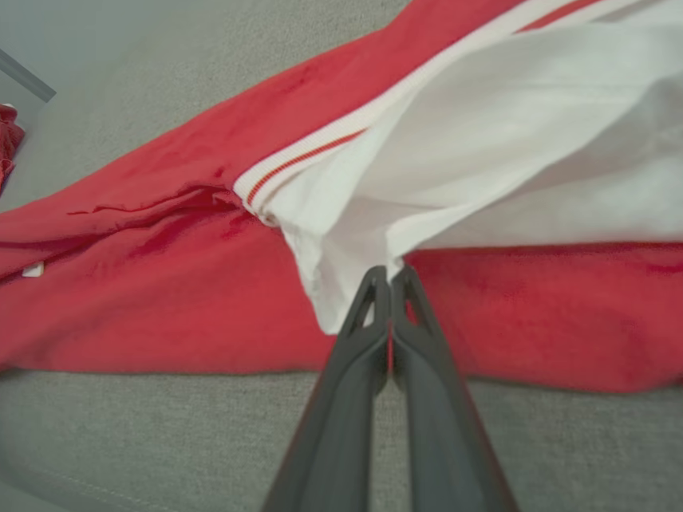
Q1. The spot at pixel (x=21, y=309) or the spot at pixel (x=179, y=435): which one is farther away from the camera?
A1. the spot at pixel (x=21, y=309)

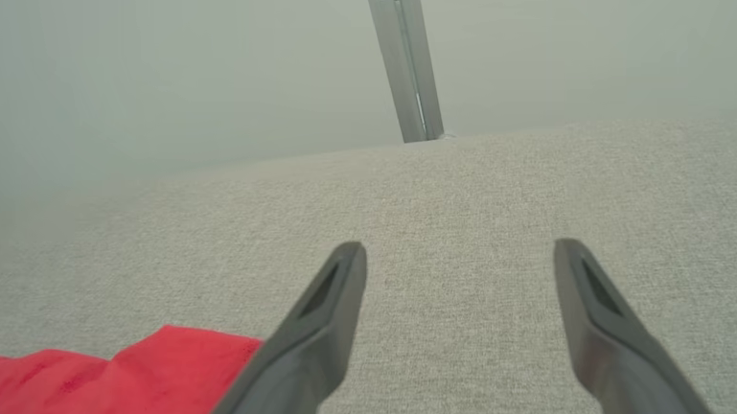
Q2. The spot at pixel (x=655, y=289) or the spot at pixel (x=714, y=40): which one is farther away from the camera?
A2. the spot at pixel (x=714, y=40)

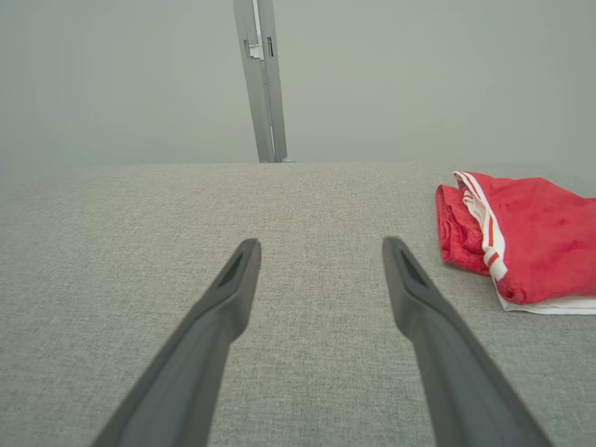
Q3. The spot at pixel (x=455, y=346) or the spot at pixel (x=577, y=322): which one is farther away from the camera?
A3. the spot at pixel (x=577, y=322)

